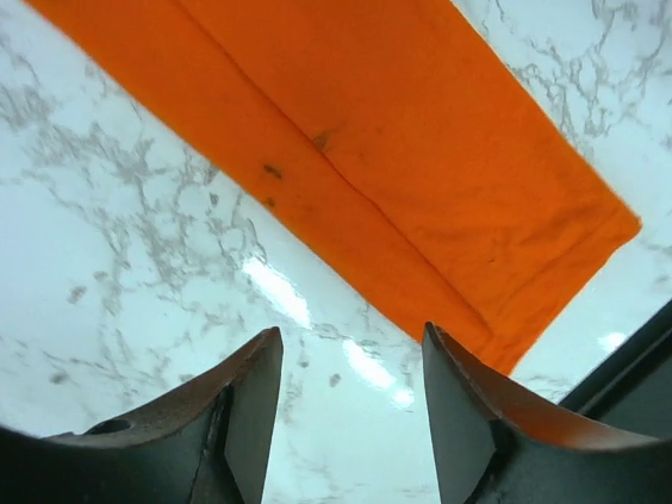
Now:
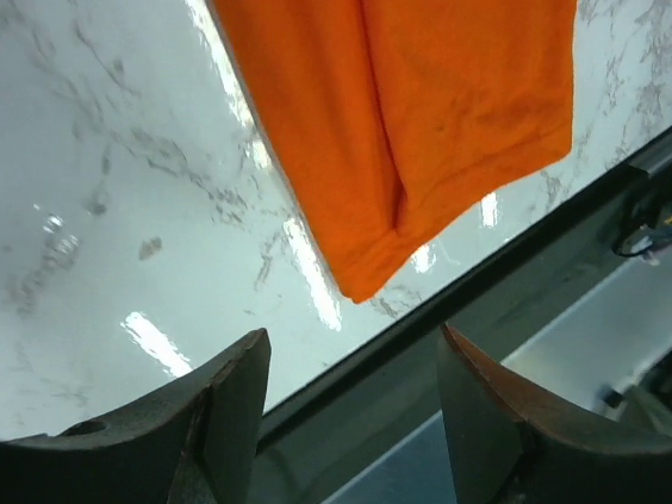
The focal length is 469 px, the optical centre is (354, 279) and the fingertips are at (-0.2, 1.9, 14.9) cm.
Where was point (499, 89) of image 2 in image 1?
[532, 217]
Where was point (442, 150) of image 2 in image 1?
[502, 272]
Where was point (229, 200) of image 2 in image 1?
[368, 344]
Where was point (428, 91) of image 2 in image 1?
[465, 244]
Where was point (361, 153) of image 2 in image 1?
[436, 294]
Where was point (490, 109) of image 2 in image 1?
[530, 232]
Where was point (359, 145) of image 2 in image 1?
[432, 291]
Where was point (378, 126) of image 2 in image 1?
[437, 276]
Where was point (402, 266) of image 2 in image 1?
[520, 359]
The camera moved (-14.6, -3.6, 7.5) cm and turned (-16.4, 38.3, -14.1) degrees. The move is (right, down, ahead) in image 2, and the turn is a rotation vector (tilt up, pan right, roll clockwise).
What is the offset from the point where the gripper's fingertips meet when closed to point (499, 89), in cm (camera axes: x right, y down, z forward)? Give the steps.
In image 1: (532, 217)
Lens distortion: small
With the camera's turn undone = (532, 217) rotated by (16.4, -38.3, 14.1) degrees = (237, 80)
Parallax in x = 237 − 499 = -262 px
Pixels from centre = 237 − 354 = -117 px
Depth = (focal length × move right − pixels from centre × move ahead) / parallax = (469 × (-14.6) − (-117) × 7.5) / (-262) = (-6847.4 − (-877.5)) / (-262) = -5969.9 / (-262) = 22.8 cm
Right of the camera = (x − centre x) × depth / focal length = (499 − 354) × 22.8 / 469 = 7.0 cm
Down from the camera = (y − centre y) × depth / focal length = (89 − 279) × 22.8 / 469 = -9.2 cm
Offset = (right, down, depth) − fingertips = (7.0, -9.2, 22.8) − (-0.2, 1.9, 14.9) = (7.2, -11.1, 7.9) cm
Between the fingers? no
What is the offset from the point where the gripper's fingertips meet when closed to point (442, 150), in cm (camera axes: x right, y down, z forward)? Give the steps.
In image 1: (502, 272)
Lens distortion: small
With the camera's turn undone = (502, 272) rotated by (16.4, -38.3, 14.1) degrees = (192, 126)
Parallax in x = 192 − 442 = -250 px
Pixels from centre = 192 − 354 = -162 px
Depth = (focal length × move right − pixels from centre × move ahead) / parallax = (469 × (-14.6) − (-162) × 7.5) / (-250) = (-6847.4 − (-1215)) / (-250) = -5632.4 / (-250) = 22.5 cm
Right of the camera = (x − centre x) × depth / focal length = (442 − 354) × 22.5 / 469 = 4.2 cm
Down from the camera = (y − centre y) × depth / focal length = (150 − 279) × 22.5 / 469 = -6.2 cm
Offset = (right, down, depth) − fingertips = (4.2, -6.2, 22.5) − (-0.2, 1.9, 14.9) = (4.4, -8.1, 7.6) cm
Between the fingers? no
